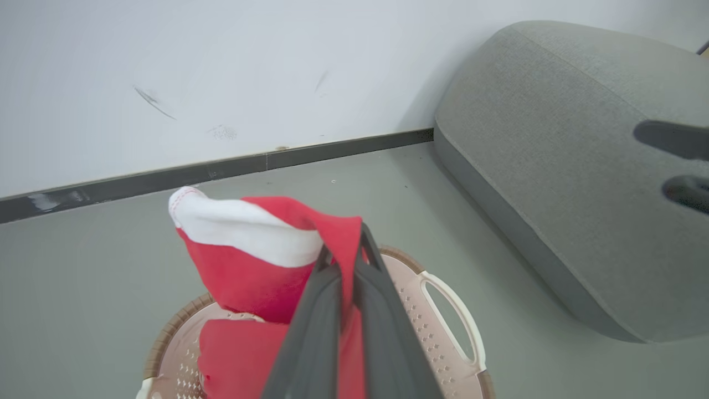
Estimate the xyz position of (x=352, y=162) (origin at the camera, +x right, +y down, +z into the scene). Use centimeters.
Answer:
(-0.5, -7.5, 63.3)

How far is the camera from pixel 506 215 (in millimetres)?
519

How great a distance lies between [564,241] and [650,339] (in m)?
0.179

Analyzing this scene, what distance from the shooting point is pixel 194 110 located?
1.320 feet

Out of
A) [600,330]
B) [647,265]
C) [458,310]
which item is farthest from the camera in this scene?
[600,330]

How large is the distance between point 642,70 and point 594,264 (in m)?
0.285

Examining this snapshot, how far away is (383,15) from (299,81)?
0.544 feet

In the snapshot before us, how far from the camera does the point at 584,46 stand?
390 mm

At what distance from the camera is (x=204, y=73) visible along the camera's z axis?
1.204ft

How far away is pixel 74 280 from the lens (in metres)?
0.358

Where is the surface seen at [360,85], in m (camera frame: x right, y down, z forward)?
(0.012, -0.204, 0.506)

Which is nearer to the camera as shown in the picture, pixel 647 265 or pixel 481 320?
pixel 647 265

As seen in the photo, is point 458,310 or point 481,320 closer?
point 458,310

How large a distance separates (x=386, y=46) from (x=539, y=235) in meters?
0.416

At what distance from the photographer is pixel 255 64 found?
0.389m

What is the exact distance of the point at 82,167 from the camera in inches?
15.23

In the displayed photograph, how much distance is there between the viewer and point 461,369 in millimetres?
281

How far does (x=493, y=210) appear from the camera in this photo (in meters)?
0.556

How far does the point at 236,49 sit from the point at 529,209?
0.519 metres

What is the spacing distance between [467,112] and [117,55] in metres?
0.542

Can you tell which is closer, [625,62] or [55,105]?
[55,105]

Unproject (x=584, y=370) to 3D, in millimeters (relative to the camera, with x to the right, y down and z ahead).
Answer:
(389, 298, 439)

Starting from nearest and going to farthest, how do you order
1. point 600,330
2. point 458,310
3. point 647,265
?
point 458,310 < point 647,265 < point 600,330
